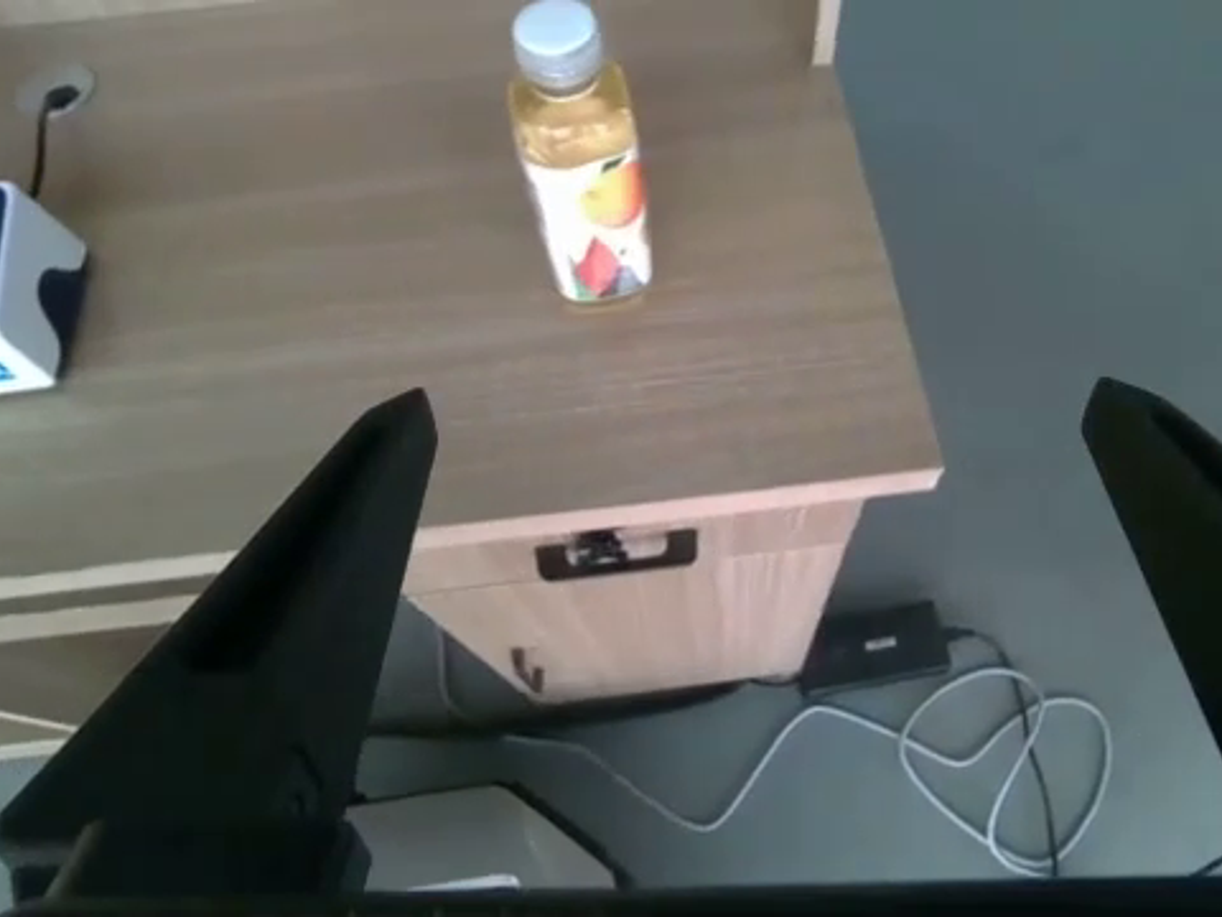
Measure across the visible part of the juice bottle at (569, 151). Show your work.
True span ≈ 5.9 cm
Edge pixels: (521, 159), (637, 140)
Span in the image = √((637 − 521)² + (159 − 140)²) = 118 px
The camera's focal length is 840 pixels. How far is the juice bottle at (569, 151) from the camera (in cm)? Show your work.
Depth = focal length × true span ÷ span in the image = 840 × 5.9 ÷ 118 = 42.0 cm
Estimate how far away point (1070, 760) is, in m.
1.097
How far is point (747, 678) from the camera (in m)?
1.056
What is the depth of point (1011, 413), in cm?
131.4
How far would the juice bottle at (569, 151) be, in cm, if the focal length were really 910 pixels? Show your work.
Depth = focal length × true span ÷ span in the image = 910 × 5.9 ÷ 118 = 45.5 cm
